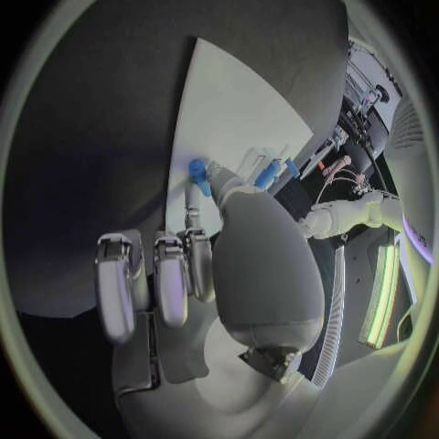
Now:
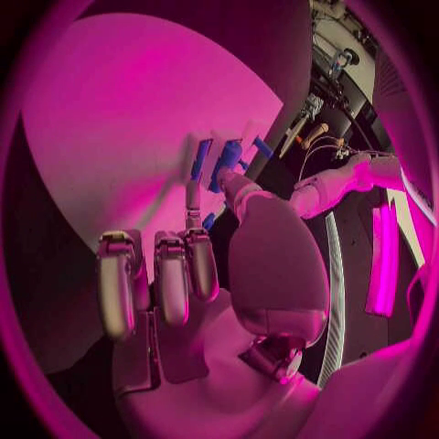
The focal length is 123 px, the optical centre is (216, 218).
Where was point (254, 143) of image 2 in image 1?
[286, 162]
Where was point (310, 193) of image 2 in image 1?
[324, 217]
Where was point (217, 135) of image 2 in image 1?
[267, 153]
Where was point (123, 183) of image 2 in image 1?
[209, 164]
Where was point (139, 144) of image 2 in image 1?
[228, 144]
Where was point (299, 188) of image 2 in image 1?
[315, 210]
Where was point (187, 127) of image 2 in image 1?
[253, 143]
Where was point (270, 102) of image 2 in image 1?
[304, 133]
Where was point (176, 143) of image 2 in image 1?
[244, 150]
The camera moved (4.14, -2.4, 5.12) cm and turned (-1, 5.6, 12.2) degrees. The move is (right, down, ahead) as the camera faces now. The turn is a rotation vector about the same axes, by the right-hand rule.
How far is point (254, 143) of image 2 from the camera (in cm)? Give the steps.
In image 1: (286, 162)
Lens distortion: too large to triangulate
Estimated depth ≈ 22.5 cm
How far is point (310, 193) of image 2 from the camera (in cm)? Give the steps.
In image 1: (324, 217)
Lens distortion: too large to triangulate
Estimated depth ≈ 31.9 cm
